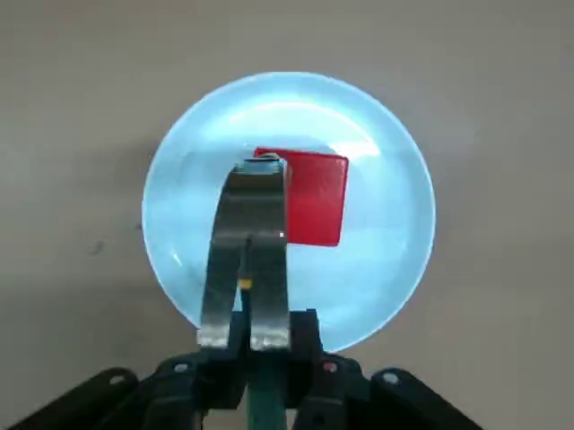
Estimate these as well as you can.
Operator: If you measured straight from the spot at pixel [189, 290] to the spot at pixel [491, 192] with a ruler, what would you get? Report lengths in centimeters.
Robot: The direct distance between the spot at pixel [189, 290] and the spot at pixel [491, 192] works out to 21.7 cm.
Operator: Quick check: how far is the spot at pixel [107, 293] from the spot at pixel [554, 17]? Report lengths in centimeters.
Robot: Measured in 3D, the distance from the spot at pixel [107, 293] to the spot at pixel [554, 17] is 35.1 cm.
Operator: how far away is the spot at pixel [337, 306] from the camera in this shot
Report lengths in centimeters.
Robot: The spot at pixel [337, 306] has a depth from the camera of 24.6 cm.
